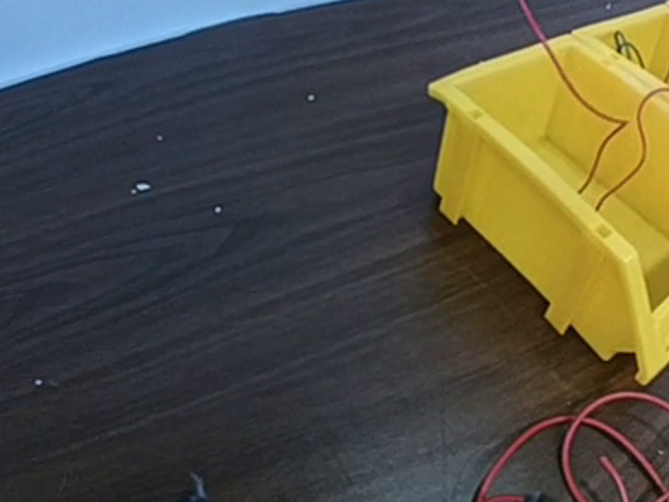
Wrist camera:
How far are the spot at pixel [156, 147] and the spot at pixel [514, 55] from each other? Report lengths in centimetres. 23.7 centimetres
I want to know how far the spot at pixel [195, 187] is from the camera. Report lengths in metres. 0.374 metres
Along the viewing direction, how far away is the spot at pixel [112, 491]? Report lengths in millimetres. 250 millimetres
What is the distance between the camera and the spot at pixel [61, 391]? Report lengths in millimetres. 282 millimetres
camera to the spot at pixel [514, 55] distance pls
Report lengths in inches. 13.0 inches
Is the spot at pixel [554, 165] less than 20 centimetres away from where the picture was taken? no
